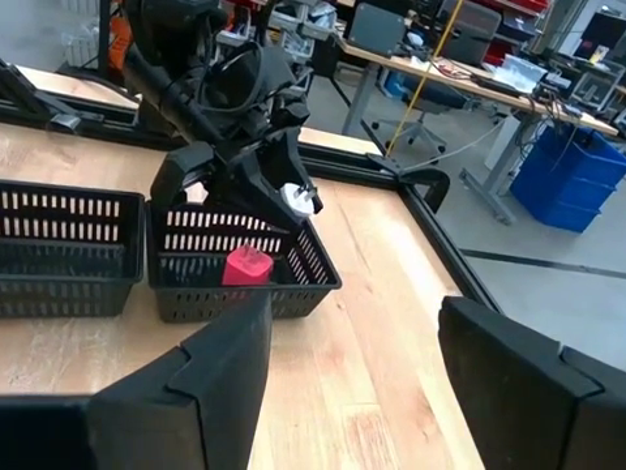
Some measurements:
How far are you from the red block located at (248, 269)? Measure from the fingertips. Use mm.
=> 243
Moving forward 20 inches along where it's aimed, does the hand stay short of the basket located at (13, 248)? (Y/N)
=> N
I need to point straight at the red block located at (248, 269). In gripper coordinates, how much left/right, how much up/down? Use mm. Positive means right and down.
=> -64, 90
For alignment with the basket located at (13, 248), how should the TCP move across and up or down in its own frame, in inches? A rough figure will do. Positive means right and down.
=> -10, 3
